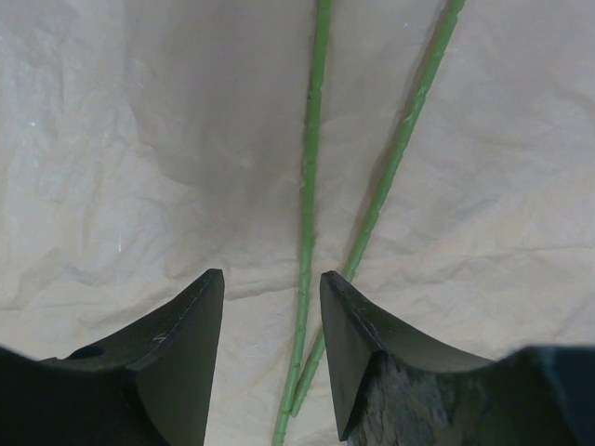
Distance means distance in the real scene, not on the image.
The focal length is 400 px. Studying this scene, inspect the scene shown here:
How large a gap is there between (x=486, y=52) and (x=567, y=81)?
33 mm

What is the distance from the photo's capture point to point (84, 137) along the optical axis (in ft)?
0.503

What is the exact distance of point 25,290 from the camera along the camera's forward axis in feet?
0.577

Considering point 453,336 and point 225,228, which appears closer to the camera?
point 225,228

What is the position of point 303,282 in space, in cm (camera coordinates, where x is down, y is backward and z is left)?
(2.7, -18.2, -0.2)

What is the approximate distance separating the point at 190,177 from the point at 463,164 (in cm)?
11.0

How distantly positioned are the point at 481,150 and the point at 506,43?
39 mm

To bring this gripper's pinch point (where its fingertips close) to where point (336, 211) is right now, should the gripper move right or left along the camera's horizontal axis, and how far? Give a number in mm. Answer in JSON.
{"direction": "right", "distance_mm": 26}

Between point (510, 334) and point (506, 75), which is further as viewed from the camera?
point (510, 334)

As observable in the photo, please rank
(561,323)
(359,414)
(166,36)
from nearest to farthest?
(359,414), (166,36), (561,323)

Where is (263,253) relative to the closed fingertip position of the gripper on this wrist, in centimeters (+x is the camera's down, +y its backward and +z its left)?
(-0.7, -2.7, 0.5)

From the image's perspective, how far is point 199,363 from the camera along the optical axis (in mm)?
98

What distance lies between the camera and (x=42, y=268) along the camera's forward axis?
0.564 feet

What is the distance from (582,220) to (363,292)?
96 millimetres

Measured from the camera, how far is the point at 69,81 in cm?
14.7

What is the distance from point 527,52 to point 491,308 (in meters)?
0.108

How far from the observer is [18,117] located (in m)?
0.151

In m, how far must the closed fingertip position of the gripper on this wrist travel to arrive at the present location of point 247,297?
0.040

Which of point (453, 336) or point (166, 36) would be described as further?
point (453, 336)

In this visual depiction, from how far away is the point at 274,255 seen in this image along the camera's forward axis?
17.7cm

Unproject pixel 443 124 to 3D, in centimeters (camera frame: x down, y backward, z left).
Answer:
(-3.8, -16.0, -5.7)

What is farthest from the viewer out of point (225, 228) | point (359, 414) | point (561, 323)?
point (561, 323)

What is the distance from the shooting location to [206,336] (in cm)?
10.8

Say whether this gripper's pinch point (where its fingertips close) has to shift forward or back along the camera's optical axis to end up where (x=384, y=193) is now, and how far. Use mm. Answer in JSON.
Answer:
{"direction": "forward", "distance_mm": 20}

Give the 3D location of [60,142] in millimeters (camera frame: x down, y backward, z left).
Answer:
(-32, -154, 94)

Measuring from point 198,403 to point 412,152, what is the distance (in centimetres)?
12.0

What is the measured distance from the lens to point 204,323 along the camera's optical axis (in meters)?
0.104
